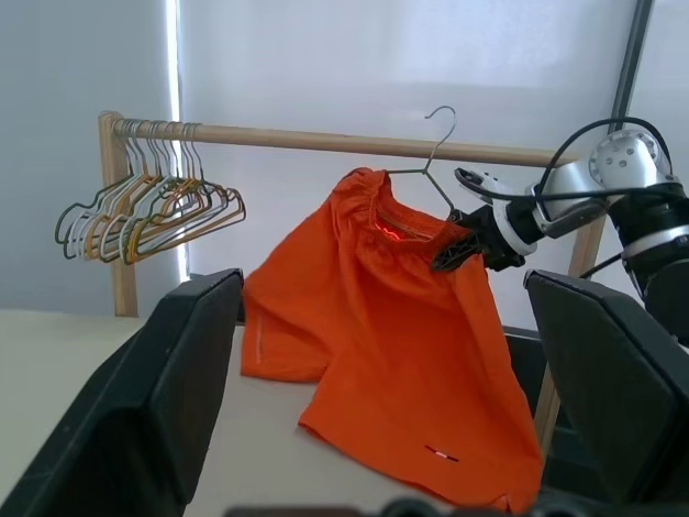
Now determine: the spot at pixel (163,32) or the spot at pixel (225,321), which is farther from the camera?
the spot at pixel (163,32)
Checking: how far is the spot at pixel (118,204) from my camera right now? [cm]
69.4 centimetres
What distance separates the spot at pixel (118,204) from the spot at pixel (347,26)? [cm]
61.7 centimetres
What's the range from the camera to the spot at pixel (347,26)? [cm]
95.1 centimetres
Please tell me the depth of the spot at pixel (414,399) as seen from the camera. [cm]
53.0 centimetres
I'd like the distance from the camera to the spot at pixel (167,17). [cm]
107.2 centimetres
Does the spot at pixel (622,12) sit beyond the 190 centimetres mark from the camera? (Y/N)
N
